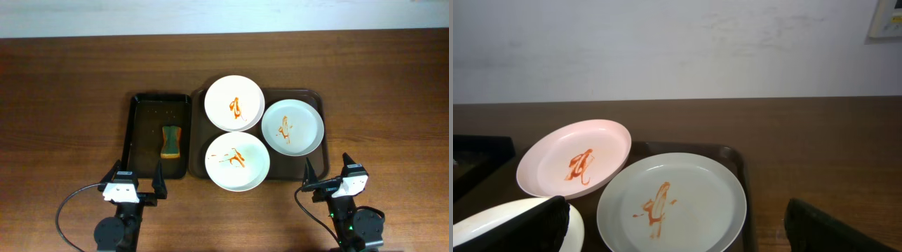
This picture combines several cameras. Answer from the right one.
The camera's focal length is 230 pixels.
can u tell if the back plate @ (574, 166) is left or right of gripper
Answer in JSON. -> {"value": "left"}
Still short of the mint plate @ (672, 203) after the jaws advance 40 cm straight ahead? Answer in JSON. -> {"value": false}
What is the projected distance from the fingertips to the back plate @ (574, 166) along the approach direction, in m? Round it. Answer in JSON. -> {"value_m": 0.25}
